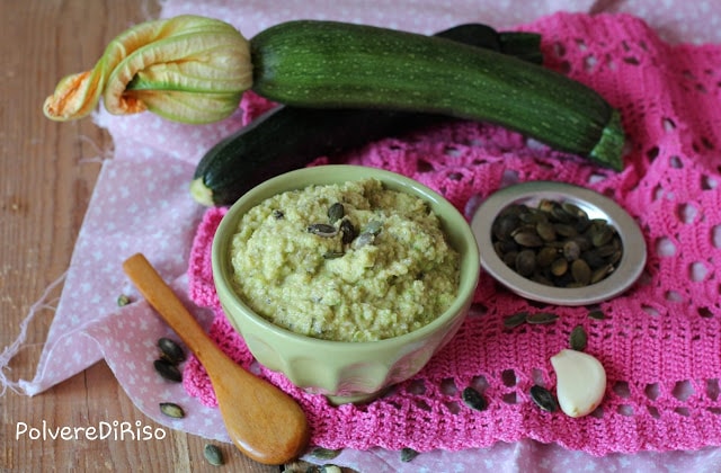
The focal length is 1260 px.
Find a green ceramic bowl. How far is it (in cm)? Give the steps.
Position in the image: (345, 357)
Opposite edges: (219, 296), (469, 303)
Apparent size = √((469 − 219)² + (303 − 296)²) = 250 px
Physical size ≈ 9.7 cm
Distance from the camera = focal length × physical size / apparent size = 1260 × 9.7 / 250 = 48.9 cm
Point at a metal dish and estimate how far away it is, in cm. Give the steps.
Position in the image: (593, 211)
Opposite edges: (471, 222), (644, 260)
Apparent size = √((644 − 471)² + (260 − 222)²) = 177 px
Physical size ≈ 8.3 cm
Distance from the camera = focal length × physical size / apparent size = 1260 × 8.3 / 177 = 59.1 cm
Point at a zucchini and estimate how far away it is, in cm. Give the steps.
Position in the image: (433, 81)
Opposite edges: (250, 44), (619, 122)
Apparent size = √((619 − 250)² + (122 − 44)²) = 377 px
Physical size ≈ 18.5 cm
Distance from the camera = focal length × physical size / apparent size = 1260 × 18.5 / 377 = 61.8 cm
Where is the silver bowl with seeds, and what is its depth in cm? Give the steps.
Position in the image: (559, 242)
Opposite edges: (471, 224), (644, 262)
Apparent size = √((644 − 471)² + (262 − 224)²) = 177 px
Physical size ≈ 8.3 cm
Distance from the camera = focal length × physical size / apparent size = 1260 × 8.3 / 177 = 59.1 cm
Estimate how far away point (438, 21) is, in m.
0.722
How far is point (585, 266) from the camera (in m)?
0.579
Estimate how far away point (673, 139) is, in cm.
62.4
